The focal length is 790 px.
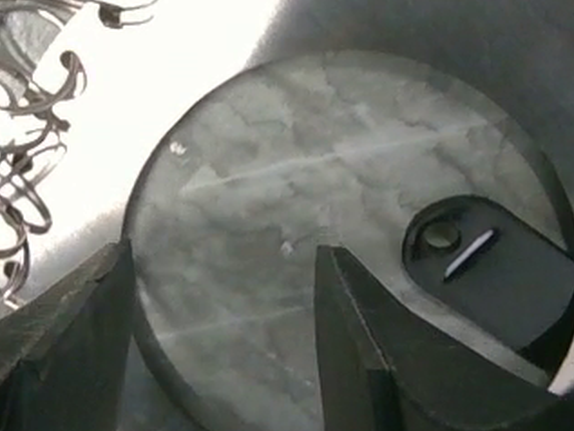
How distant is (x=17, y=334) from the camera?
0.097 metres

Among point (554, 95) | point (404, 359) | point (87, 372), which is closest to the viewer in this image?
point (404, 359)

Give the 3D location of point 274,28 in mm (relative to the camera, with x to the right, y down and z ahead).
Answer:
(-2, -34, 140)

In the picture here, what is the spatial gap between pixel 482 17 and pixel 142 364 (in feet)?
0.313

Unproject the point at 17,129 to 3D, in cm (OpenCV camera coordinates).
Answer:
(-5.3, -1.7, 15.0)

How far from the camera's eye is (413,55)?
0.140m

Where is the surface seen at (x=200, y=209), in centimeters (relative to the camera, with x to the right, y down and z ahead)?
(-1.7, -0.1, 15.4)

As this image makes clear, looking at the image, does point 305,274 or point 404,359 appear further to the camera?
point 305,274

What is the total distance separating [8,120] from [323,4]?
6.5 centimetres

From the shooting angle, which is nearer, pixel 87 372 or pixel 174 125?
pixel 87 372

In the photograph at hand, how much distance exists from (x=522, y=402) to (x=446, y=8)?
8.2 centimetres

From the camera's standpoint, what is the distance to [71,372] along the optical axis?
10.0cm

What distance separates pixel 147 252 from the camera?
15.7 centimetres

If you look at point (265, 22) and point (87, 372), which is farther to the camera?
point (265, 22)

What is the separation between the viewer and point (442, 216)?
146 mm

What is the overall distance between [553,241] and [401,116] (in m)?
0.037

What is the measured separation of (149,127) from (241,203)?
0.076 feet

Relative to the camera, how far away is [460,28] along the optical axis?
137mm

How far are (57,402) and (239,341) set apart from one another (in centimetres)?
7.1

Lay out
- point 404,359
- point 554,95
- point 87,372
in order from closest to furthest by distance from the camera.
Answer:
point 404,359
point 87,372
point 554,95

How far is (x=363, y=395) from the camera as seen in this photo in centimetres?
8.7

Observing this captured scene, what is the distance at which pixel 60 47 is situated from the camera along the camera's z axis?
14.4 centimetres

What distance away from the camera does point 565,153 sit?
142mm
